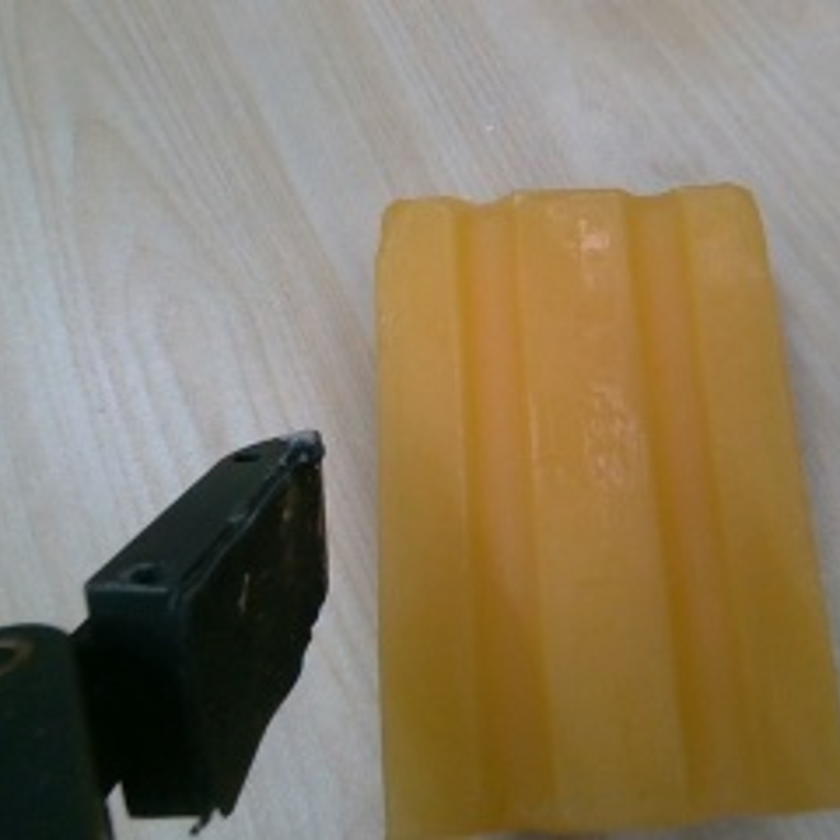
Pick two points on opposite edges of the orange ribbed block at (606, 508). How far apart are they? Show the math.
True span: about 7.1 cm
Edge pixels: (379, 519), (806, 500)
Apparent span = sqrt((806 - 379)^2 + (519 - 500)^2) = 427 px
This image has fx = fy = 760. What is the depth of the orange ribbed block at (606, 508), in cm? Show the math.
Distance = focal length * true span / apparent span = 760 * 7.1 / 427 = 12.6 cm
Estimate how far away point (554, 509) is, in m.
0.125
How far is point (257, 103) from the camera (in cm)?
17.9
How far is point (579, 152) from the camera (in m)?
0.176
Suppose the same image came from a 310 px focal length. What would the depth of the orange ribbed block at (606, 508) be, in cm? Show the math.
Distance = focal length * true span / apparent span = 310 * 7.1 / 427 = 5.2 cm
